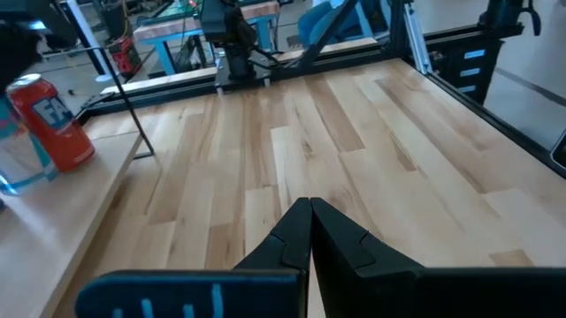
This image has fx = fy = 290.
Starting from the middle of the photo, should the arm slide left or right to touch the wooden board at pixel (x=49, y=220)?
a: left b: right
Answer: a
To set a cup down as far from the red can at pixel (x=48, y=116) as possible, which side of the image should it go on, left or right?
a: right b: left
Answer: a
If this image were projected onto a see-through screen, is the wooden board at pixel (x=49, y=220) on the left or right for viewers on the projector's side?
a: left b: right
Answer: a
